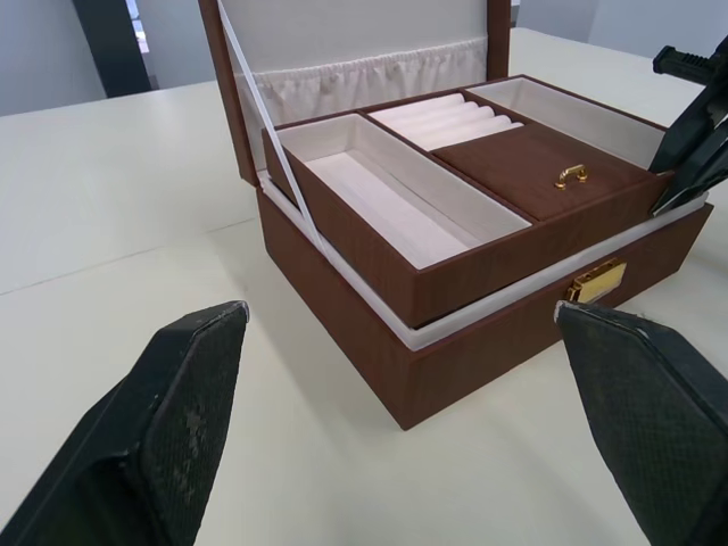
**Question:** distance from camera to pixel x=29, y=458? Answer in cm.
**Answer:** About 20.3 cm.

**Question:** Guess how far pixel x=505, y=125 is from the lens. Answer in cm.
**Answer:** About 30.3 cm.

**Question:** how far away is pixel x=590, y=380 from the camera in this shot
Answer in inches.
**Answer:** About 3.4 in.

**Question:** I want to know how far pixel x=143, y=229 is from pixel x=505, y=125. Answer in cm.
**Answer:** About 28.6 cm.

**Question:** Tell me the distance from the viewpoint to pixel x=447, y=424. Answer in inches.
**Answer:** About 8.3 in.

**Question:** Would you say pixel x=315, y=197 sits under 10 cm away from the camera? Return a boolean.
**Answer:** False

